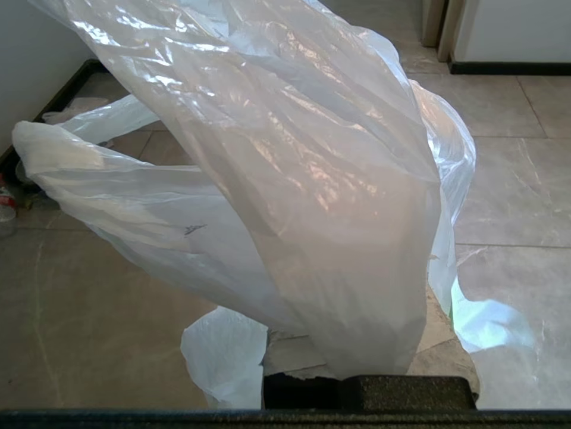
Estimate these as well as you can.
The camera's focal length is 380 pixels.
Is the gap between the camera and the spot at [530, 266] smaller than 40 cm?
nope
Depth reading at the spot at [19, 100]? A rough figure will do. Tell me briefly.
122 cm or so.
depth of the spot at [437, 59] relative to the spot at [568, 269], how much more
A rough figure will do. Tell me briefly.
64 cm, approximately.
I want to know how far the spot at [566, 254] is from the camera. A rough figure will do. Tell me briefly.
83 cm or so.
